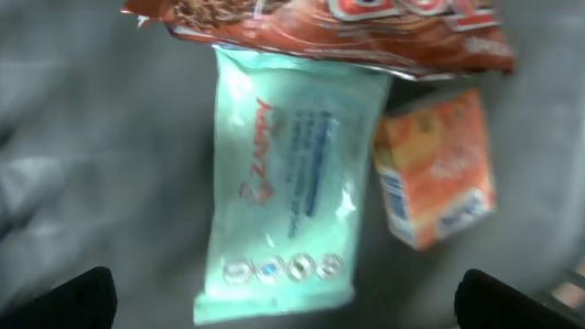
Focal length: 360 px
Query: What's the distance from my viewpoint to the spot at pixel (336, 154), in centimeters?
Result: 16.8 cm
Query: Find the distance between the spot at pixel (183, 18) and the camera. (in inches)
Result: 4.6 in
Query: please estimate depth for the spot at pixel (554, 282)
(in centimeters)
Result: 25.3 cm
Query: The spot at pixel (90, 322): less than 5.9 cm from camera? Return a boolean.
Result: False
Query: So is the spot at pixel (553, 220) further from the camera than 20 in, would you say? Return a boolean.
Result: False
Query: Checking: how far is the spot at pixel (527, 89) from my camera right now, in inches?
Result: 8.5 in
